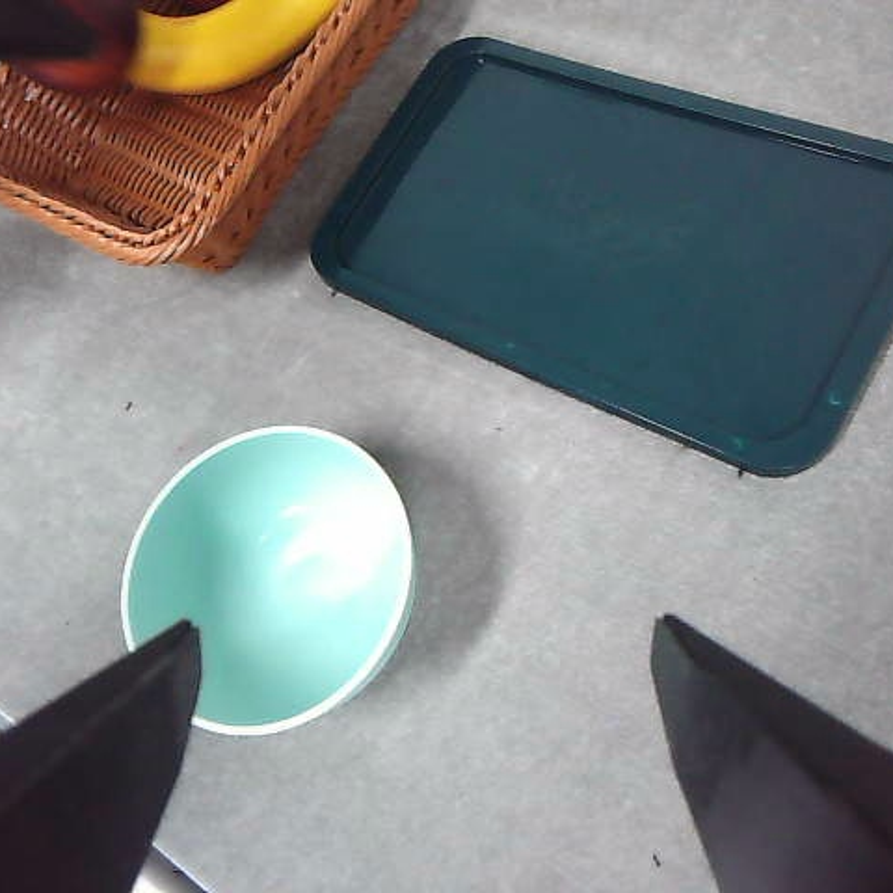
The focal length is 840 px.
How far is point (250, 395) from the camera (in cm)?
42.0
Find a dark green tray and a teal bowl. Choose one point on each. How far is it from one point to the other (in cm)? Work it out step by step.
Dark green tray: at (635, 242), depth ≈ 38.9 cm
Teal bowl: at (270, 577), depth ≈ 37.9 cm
Gap in the image plane ≈ 22.7 cm
Depth gap = 38.9 - 37.9 = 1.0 cm
Total distance = √(gap in the image plane² + depth gap²) = √(22.7² + 1.0²) = 22.7 cm
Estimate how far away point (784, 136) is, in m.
0.385
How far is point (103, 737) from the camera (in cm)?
9.2
